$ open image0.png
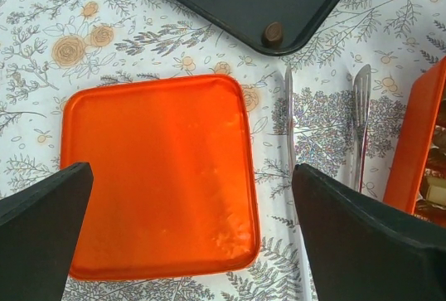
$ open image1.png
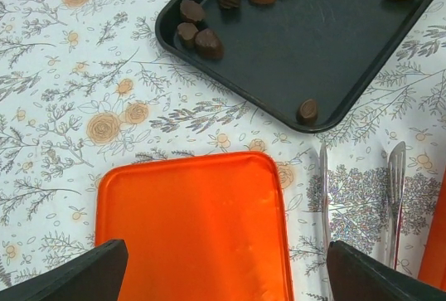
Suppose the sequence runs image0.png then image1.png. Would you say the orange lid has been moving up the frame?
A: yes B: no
B: no
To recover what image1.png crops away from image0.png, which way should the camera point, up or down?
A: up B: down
B: down
